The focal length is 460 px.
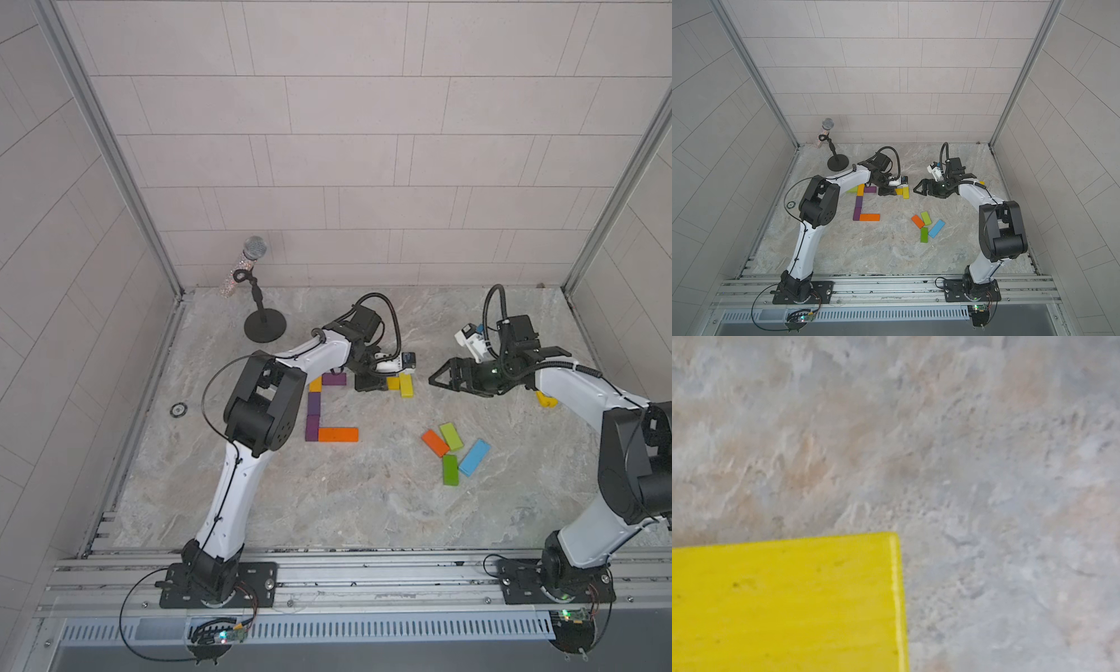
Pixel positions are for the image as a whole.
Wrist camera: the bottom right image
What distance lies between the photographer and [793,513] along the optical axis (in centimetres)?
9.7

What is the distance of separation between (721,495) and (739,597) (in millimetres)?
25

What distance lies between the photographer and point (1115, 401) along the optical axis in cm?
11.9

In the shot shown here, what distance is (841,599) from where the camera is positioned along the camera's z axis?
84 millimetres

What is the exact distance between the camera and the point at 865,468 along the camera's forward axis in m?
0.10

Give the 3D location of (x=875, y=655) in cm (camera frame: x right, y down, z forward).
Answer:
(-0.3, 2.5, 8.3)

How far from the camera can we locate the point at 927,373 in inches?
4.40

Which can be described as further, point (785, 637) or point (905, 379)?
point (905, 379)

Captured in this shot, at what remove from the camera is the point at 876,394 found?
108mm

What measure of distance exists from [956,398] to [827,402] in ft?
0.09

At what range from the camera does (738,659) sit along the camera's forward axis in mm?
76

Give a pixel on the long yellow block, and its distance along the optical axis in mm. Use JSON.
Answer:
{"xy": [683, 621], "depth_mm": 75}

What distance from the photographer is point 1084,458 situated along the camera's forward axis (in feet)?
0.38

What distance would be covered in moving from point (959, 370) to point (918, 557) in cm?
3.8

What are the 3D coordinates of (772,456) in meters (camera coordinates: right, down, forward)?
(-0.026, -0.010, 0.099)

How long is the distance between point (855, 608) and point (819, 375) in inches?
1.94

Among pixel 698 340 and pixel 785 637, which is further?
pixel 698 340
